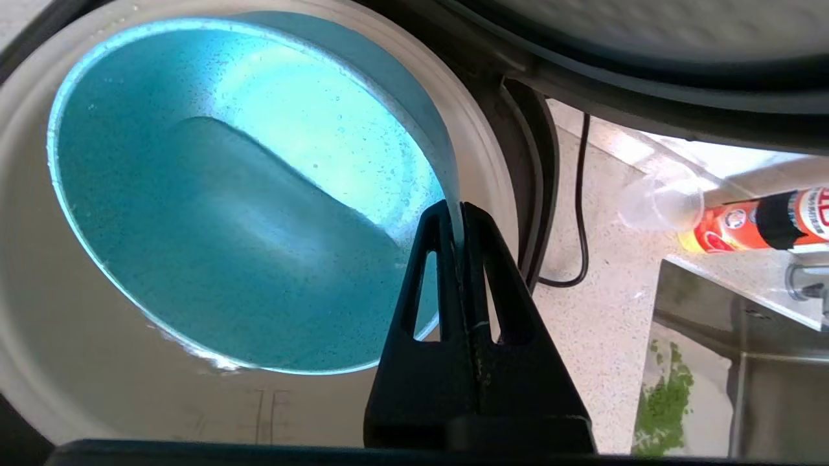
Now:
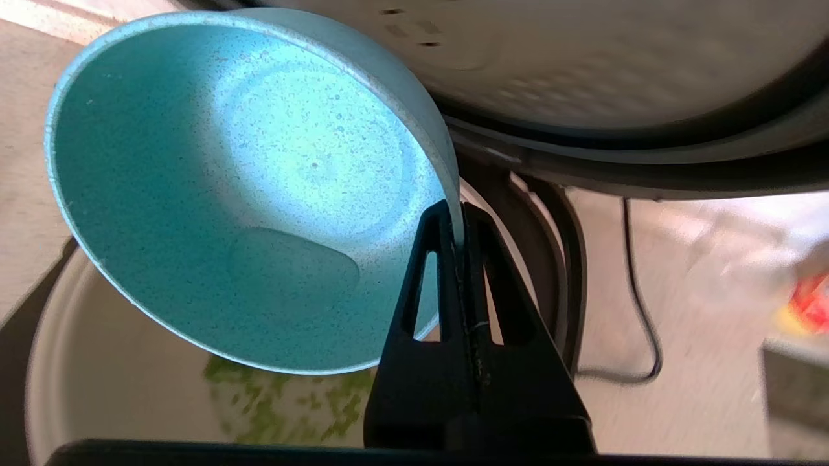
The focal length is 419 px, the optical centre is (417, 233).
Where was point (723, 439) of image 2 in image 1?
[617, 334]
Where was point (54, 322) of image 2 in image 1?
out of view
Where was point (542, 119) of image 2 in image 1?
[569, 30]
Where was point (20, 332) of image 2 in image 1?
out of view
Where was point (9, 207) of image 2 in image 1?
out of view
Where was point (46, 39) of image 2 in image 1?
out of view
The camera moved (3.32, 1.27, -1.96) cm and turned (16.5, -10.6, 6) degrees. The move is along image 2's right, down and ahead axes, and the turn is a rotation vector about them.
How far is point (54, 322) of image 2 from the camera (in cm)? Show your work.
Match in image 1: out of view, so can't triangulate
Depth ≈ 19.4 cm
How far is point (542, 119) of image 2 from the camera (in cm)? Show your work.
Match in image 1: (569, 30)
Lens distortion: small
Without the rotation = (569, 30) rotated by (-16.5, 10.6, -6) degrees = (627, 136)
Disparity in x = 627 - 542 = 85 px
Pixels from centre = 627 - 417 = 210 px
Depth = (focal length * move right - pixels from centre * move ahead) / disparity = (419 * 3.32 - 210 * (-1.96)) / 85 = (1391.08 - (-411.6)) / 85 = 1802.68 / 85 = 21.2 cm
